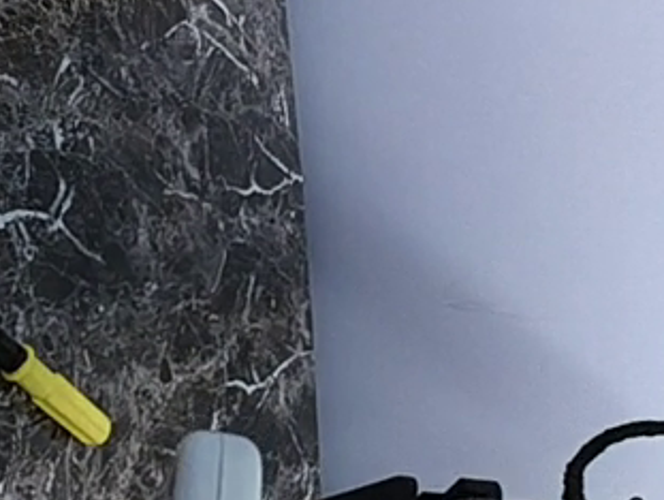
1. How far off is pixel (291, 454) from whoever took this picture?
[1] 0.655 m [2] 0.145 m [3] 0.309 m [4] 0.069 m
[1]
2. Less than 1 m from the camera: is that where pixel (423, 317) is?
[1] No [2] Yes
[2]
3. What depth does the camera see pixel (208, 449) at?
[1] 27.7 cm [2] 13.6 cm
[2]
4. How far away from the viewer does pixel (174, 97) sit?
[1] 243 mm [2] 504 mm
[2]
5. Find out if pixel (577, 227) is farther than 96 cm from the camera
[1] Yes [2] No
[2]
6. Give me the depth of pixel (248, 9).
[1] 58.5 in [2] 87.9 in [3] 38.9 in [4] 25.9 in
[4]
